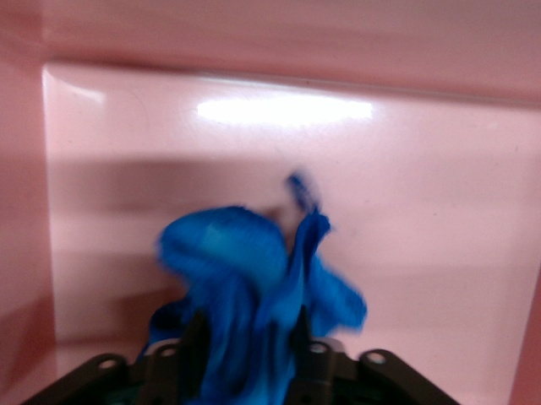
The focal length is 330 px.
[INFO] measured distance the spot at pixel column 112, row 55 to the cloth at column 254, row 271: 0.116 metres
[INFO] distance between the spot at pixel column 222, row 61 and the spot at pixel column 374, row 337: 0.179 metres
[INFO] the cloth at column 254, row 271 distance to camera: 0.137 metres
[INFO] distance between the spot at pixel column 188, row 62 and the spot at pixel column 29, row 81: 0.075 metres
